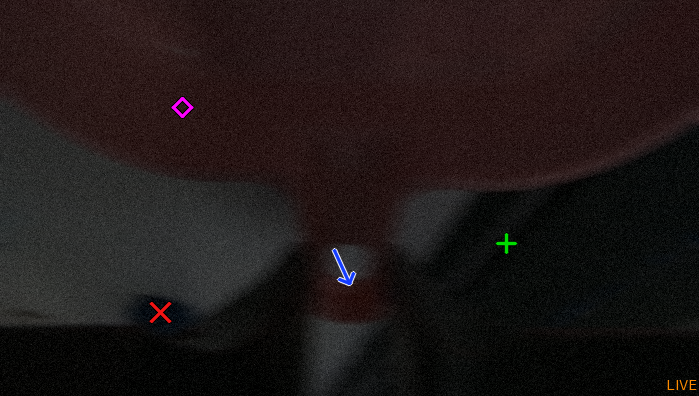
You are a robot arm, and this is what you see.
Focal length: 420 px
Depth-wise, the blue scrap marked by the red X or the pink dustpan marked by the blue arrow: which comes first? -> pink dustpan
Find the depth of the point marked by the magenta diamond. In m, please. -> 0.104
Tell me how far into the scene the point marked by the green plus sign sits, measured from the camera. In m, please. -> 0.188
